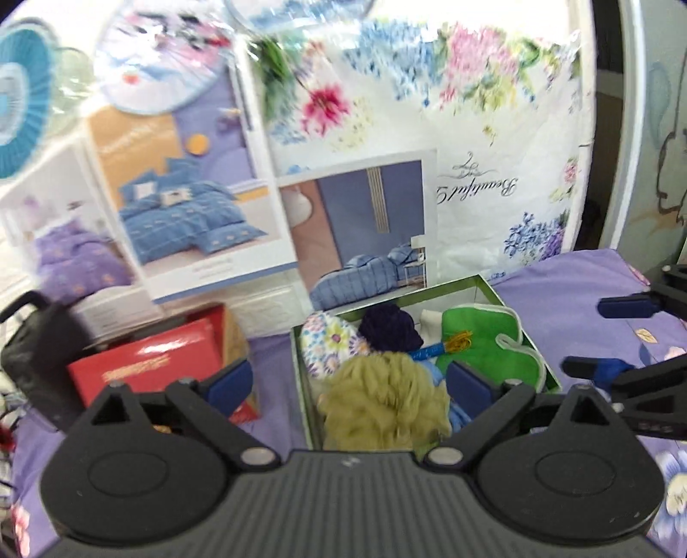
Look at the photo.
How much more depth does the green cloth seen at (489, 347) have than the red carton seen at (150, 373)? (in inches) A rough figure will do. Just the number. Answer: 3
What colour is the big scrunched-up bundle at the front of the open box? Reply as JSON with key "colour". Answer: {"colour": "olive green"}
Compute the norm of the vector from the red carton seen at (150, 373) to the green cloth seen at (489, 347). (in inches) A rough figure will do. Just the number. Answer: 16
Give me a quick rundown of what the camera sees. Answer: A black gripper is over a purple floral surface, facing an open box holding bundled fabric items in olive, green, dark purple and a floral print. A red box and a black object sit to the left. Behind are plastic-wrapped packages with pictures of bedding and flowers on them.
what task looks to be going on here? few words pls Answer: sorting soft fabric items in a box
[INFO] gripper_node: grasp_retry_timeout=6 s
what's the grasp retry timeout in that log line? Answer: The grasp retry timeout is 6 s.
